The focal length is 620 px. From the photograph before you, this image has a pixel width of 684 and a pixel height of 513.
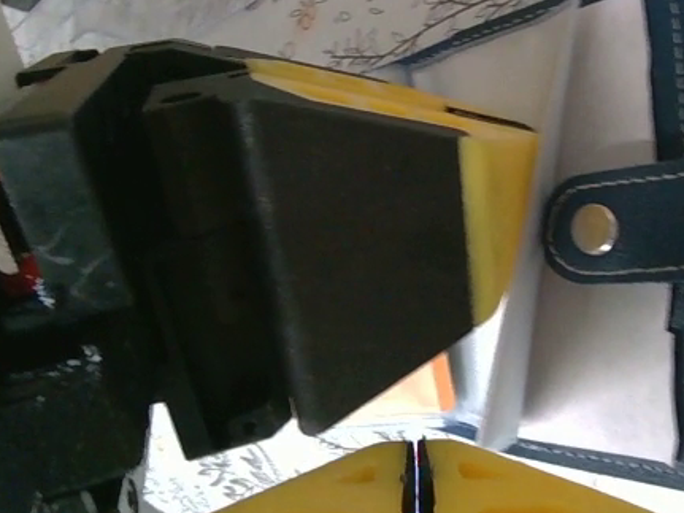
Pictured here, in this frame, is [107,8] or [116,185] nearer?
[116,185]

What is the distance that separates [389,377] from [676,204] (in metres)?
0.063

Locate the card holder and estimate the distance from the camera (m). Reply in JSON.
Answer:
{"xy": [619, 359], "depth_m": 0.132}

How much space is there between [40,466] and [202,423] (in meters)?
0.031

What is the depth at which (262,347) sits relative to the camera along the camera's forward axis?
0.353 ft

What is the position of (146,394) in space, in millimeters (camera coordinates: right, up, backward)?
(-27, -19, -90)

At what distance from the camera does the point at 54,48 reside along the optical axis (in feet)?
1.318

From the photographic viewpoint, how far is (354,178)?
3.64 inches

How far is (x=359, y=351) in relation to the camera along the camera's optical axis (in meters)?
0.104

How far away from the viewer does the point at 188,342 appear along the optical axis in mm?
103

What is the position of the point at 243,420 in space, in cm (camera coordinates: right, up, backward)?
(-1.7, -2.9, -11.2)

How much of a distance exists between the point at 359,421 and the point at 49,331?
0.446ft

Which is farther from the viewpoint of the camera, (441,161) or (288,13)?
(288,13)

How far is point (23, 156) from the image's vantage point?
0.225ft

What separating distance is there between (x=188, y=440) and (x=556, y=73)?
0.349 feet

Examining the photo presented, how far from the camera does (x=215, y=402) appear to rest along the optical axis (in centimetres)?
10.9

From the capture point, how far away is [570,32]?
0.133 m

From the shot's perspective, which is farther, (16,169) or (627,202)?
(627,202)
